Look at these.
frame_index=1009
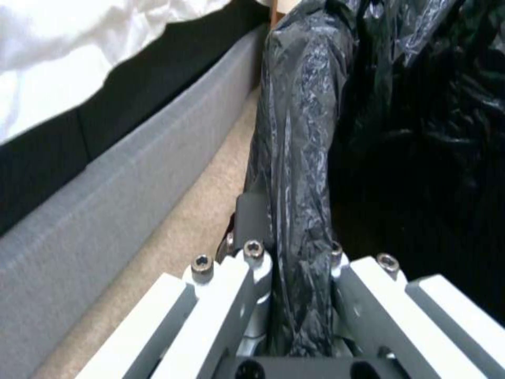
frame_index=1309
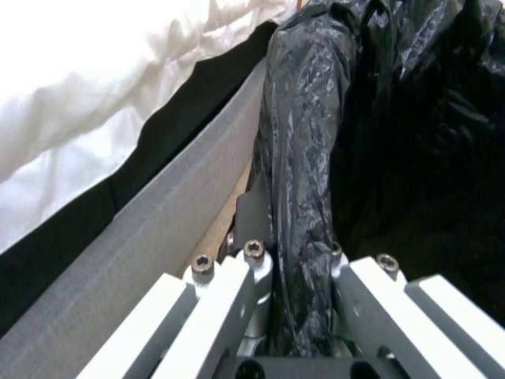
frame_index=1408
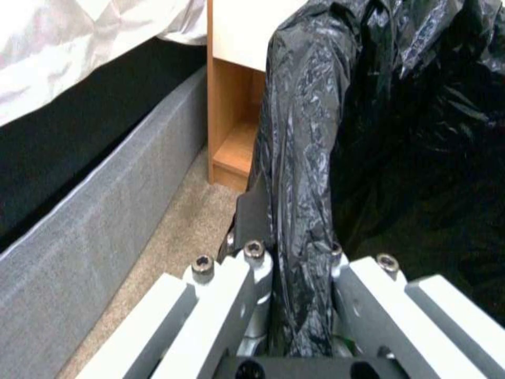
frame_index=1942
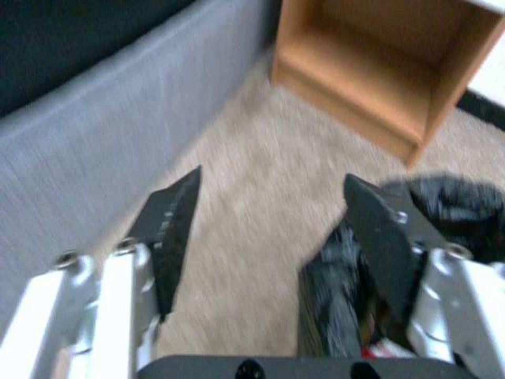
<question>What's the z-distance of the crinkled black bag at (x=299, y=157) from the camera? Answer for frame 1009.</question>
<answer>10.2 cm</answer>
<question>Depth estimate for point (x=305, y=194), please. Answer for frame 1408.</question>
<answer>9.4 cm</answer>
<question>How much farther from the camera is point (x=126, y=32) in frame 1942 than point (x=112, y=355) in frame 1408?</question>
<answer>28.7 cm</answer>
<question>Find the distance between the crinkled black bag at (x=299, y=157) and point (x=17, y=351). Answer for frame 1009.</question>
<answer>45.2 cm</answer>
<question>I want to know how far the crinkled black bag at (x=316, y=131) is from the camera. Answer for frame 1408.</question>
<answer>10.1 cm</answer>
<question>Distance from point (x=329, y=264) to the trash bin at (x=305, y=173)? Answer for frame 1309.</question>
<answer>2.7 cm</answer>
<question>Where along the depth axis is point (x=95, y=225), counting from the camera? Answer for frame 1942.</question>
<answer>40.8 cm</answer>
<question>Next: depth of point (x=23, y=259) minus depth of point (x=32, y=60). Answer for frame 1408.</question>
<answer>6.7 cm</answer>
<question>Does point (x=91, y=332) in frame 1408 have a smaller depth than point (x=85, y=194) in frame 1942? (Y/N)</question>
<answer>N</answer>
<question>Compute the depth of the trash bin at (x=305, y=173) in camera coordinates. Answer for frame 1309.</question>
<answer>9.9 cm</answer>
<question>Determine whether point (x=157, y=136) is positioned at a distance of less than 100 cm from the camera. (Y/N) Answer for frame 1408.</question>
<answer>Y</answer>
